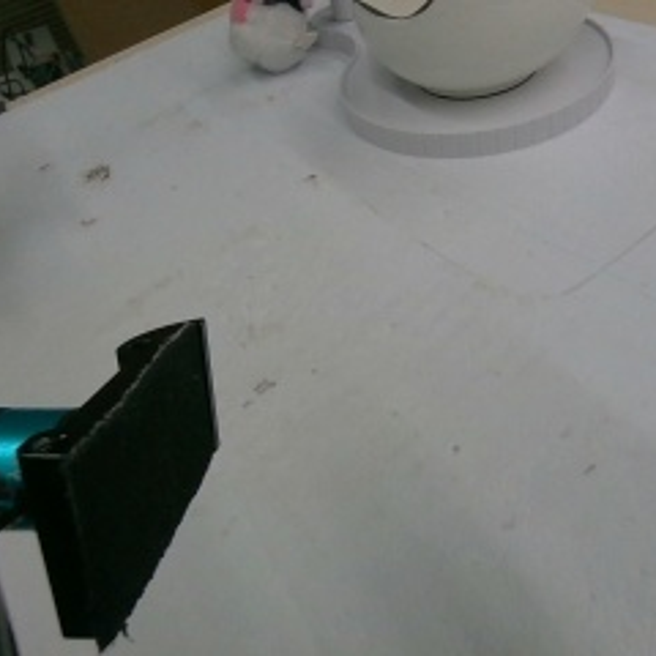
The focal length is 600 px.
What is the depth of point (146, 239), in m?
0.325
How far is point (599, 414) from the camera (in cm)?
19.8
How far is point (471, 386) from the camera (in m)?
0.216
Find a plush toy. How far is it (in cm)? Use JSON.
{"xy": [274, 36], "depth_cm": 41.3}
